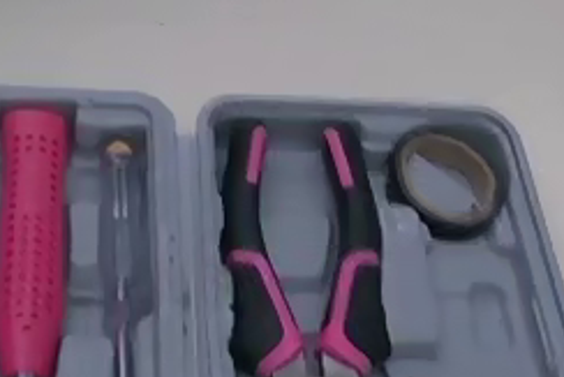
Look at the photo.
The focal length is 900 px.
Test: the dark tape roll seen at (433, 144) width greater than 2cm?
Yes

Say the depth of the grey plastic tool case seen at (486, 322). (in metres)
0.297m

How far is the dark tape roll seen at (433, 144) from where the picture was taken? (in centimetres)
32.4cm

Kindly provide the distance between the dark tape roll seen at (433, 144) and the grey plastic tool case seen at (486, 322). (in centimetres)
6.9cm

